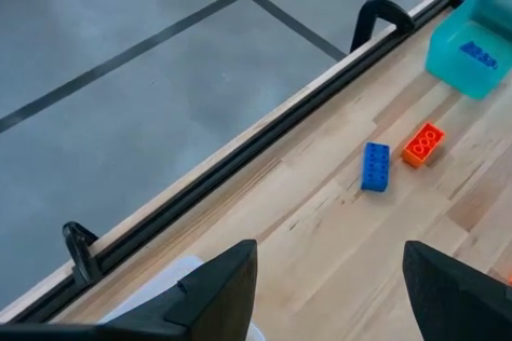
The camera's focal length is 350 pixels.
[request] Would the blue brick seen at 375,158 remain out of reach after the fingertips travel 640 millimeters straight toward it?
1. No
2. Yes
[reply] 1
[request] In this wrist camera shot, should the red-orange block seen at 418,149 be moved to the right or to the left to line up with the gripper?
1. left
2. right
[reply] 1
